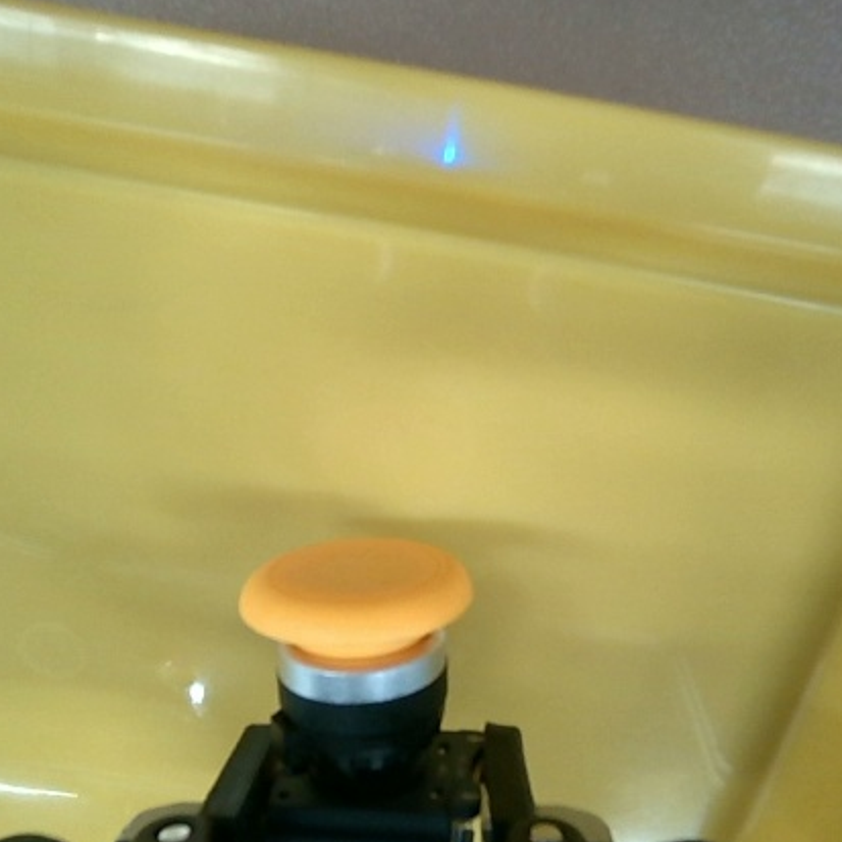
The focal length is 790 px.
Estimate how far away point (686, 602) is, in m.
0.17
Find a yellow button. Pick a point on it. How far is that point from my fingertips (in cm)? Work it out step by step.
Where the fingertips would meet: pixel (385, 771), depth ≈ 16.4 cm
Yellow button: pixel (347, 598), depth ≈ 12.6 cm
Forward = object depth − fingertip depth = 12.6 − 16.4 = -3.8 cm
Right of the fingertips ≈ -0.4 cm
Down from the fingertips ≈ -4.2 cm
Total distance = √(forward² + right² + down²) = √((-3.8)² + (-0.4)² + (-4.2)²) = 5.7 cm
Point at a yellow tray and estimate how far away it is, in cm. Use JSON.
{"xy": [158, 308], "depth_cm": 15.0}
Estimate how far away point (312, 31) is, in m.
0.13
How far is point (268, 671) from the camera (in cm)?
18.7
